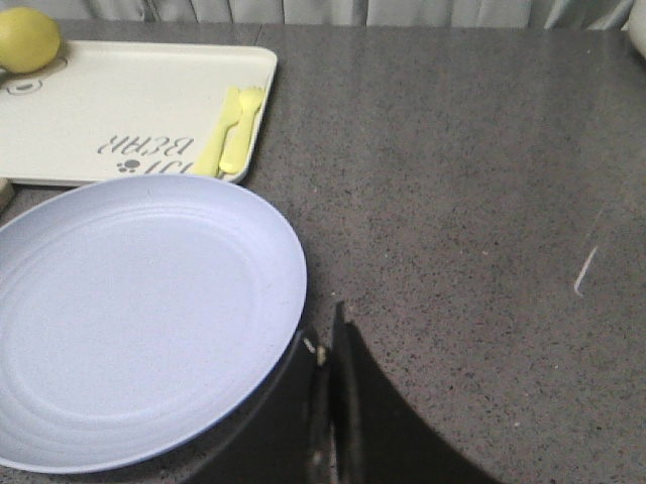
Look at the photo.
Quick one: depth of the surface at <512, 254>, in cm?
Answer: approx. 37.1cm
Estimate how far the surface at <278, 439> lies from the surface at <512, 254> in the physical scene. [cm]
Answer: approx. 33.5cm
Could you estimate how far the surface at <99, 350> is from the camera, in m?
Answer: approx. 0.310m
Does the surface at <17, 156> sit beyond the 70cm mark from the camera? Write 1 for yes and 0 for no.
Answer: 0
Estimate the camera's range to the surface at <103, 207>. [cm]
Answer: approx. 38.2cm
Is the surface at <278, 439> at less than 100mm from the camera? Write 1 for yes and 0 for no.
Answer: 1
